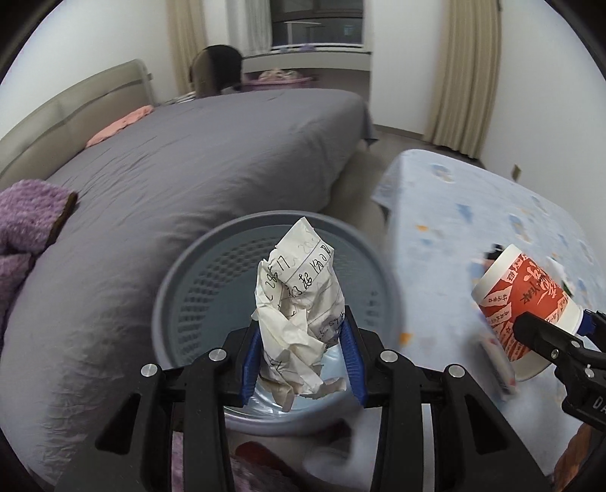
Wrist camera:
How far is the bed at (x=171, y=170) located from the counter at (x=474, y=212)?
A) 0.604 m
B) 0.357 m
-> A
How far is pixel (x=131, y=340) located from the bin at (x=212, y=273)?
A) 0.337 m
B) 0.156 m
-> B
How far is pixel (x=426, y=298) located from pixel (x=316, y=94)?
A) 1.050 m
B) 1.596 m
-> A
How far is pixel (x=276, y=66) located from pixel (x=292, y=91)?
A) 1.394 m
B) 0.936 m
C) 0.628 m
D) 2.077 m
-> A
How far is pixel (x=116, y=346) located from pixel (x=414, y=162)?
A) 0.320 m
B) 0.159 m
C) 0.642 m
-> C
Need depth of the bin at (x=212, y=273) from the camera.
A) 0.308 m
B) 0.147 m
C) 0.070 m
-> A
